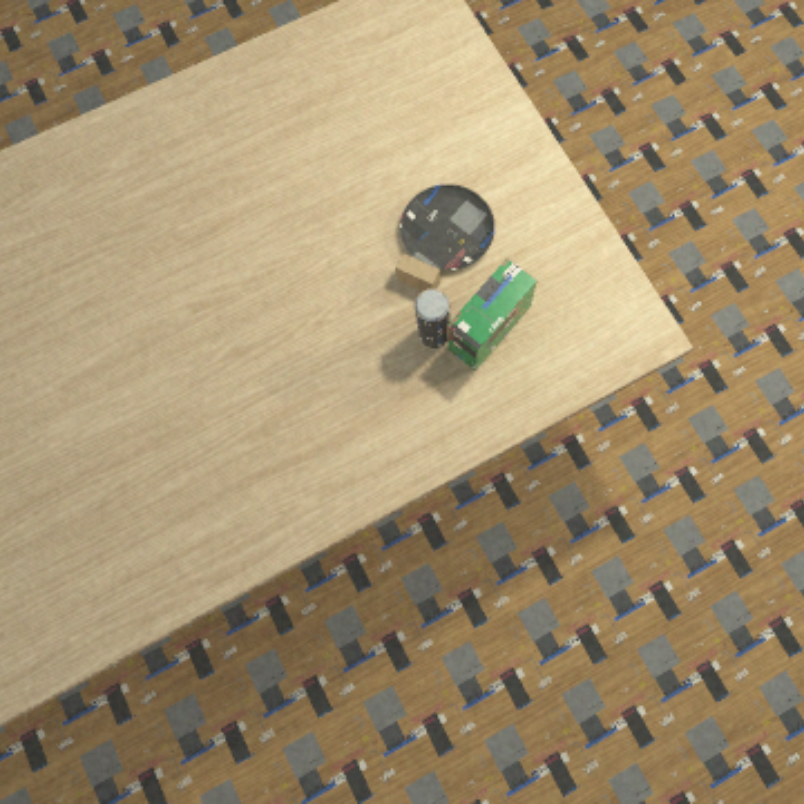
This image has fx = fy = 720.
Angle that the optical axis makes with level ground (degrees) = 75
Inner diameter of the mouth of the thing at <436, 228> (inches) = 6
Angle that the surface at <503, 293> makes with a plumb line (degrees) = 89
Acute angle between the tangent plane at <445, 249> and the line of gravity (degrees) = 90
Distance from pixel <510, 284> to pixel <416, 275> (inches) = 7
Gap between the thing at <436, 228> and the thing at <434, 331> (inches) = 3
